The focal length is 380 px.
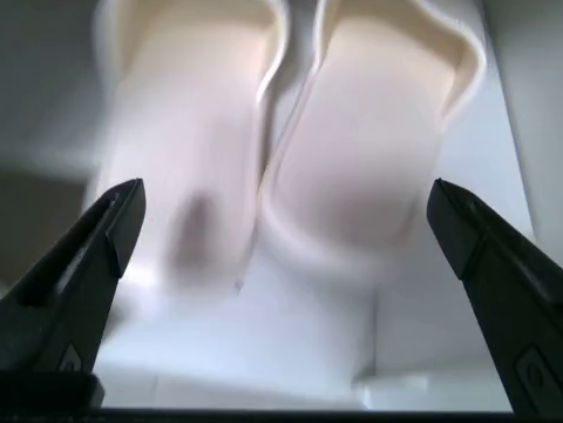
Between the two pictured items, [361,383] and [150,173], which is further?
[361,383]

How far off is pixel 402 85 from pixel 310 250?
117 mm

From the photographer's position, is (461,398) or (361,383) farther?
(361,383)

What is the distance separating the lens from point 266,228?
0.164m

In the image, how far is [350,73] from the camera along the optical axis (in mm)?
215

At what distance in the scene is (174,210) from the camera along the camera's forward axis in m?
0.163

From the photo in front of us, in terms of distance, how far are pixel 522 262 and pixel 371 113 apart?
0.131 meters

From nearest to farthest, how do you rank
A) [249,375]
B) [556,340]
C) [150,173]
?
[556,340]
[150,173]
[249,375]

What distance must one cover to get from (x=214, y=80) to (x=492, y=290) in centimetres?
16.1

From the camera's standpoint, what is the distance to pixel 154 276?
0.493 ft

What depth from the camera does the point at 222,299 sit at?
1.277 ft

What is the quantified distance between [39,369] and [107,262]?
37 mm

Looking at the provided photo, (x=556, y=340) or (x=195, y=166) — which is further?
(x=195, y=166)

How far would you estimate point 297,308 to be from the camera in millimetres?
395

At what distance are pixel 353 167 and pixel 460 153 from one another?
0.063 m

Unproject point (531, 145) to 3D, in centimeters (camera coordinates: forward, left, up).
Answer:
(19.2, -12.3, 3.3)

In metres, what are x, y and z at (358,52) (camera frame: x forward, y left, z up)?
(0.216, -0.043, 0.090)

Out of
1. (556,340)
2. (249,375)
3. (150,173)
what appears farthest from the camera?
(249,375)

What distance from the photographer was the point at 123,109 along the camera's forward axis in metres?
0.184

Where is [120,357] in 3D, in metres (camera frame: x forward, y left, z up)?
(0.357, 0.155, -0.140)

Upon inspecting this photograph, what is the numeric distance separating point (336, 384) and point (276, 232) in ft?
0.880

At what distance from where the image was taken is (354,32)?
0.706 ft

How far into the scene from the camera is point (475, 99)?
0.220 meters
